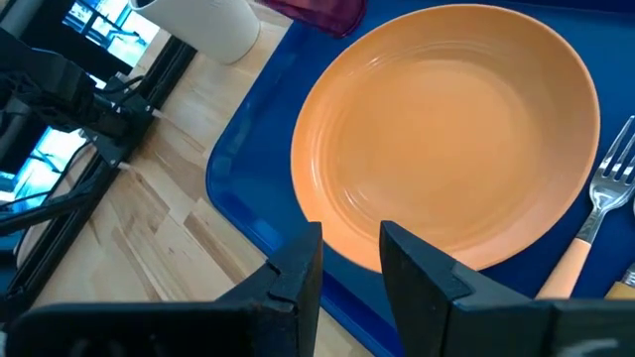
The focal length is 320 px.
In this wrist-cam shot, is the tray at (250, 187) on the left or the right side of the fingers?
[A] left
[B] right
[A]

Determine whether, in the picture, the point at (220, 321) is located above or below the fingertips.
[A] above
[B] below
[B]

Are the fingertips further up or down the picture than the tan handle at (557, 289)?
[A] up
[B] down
[A]

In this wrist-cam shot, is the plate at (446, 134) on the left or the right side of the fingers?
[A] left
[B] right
[B]

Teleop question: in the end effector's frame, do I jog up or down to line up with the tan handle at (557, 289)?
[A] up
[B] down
[B]

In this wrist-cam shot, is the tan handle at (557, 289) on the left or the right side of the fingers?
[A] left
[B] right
[B]

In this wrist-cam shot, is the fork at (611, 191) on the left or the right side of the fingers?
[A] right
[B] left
[A]

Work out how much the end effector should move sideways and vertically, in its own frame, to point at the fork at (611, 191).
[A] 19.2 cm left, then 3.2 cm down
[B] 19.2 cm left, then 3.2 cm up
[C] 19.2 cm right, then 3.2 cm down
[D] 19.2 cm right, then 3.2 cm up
[C]

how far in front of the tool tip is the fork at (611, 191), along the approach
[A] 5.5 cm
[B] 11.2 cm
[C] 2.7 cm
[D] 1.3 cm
[B]

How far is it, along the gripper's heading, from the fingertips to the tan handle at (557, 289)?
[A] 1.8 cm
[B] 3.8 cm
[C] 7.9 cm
[C]

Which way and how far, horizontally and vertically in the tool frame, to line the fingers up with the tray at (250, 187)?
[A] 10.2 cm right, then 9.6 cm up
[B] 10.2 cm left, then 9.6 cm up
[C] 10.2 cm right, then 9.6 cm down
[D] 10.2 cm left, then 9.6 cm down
[D]

